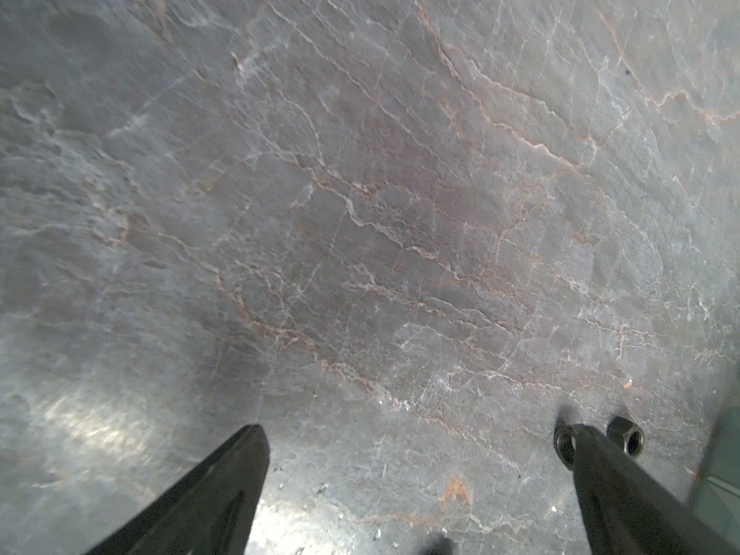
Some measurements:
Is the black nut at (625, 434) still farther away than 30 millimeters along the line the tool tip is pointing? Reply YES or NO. YES
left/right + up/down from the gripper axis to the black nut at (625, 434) 131 millimeters right and 85 millimeters down
